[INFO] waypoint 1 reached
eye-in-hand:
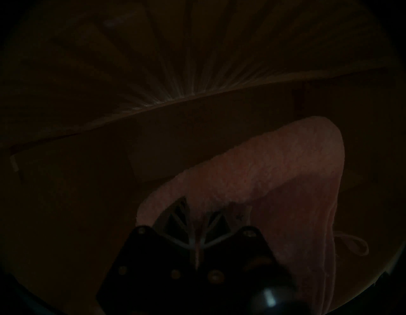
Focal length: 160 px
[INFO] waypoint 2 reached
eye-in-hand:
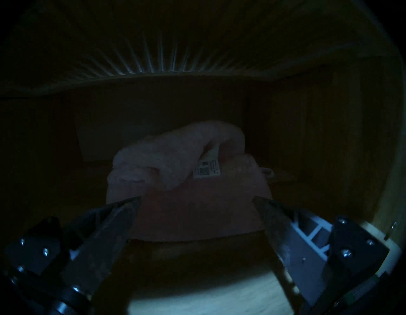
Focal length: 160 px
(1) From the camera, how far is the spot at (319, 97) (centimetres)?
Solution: 18.0 cm.
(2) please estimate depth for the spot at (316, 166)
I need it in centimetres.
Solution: 19.7 cm.
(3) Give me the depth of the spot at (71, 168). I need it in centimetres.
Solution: 26.8 cm.
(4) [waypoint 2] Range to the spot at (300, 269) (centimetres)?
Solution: 6.0 cm.
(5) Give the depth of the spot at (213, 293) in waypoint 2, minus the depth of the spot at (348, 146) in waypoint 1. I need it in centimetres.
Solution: -10.8 cm.
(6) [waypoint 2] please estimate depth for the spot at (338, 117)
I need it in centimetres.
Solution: 15.8 cm.
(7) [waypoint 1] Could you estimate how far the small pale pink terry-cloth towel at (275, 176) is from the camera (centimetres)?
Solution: 10.3 cm.
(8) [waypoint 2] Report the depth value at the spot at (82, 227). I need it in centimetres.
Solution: 6.4 cm.
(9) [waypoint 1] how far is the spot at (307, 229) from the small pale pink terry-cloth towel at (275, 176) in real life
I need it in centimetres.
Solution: 6.1 cm.
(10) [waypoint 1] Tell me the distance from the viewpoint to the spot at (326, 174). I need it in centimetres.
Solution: 10.3 cm.
